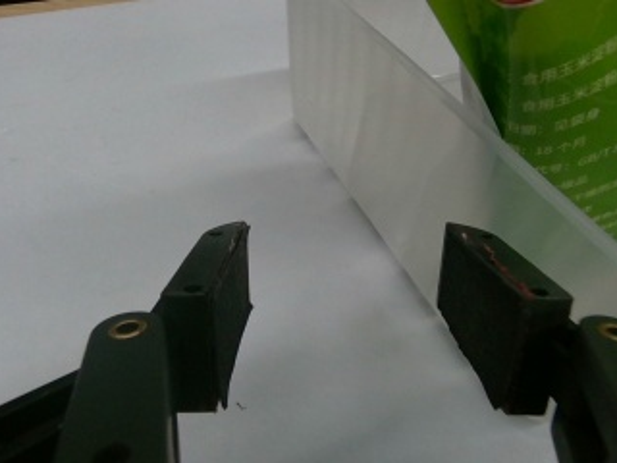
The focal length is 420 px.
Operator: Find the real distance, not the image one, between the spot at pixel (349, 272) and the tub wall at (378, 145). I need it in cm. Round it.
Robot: 6
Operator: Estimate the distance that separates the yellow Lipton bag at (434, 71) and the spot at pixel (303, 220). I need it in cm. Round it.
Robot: not in this picture
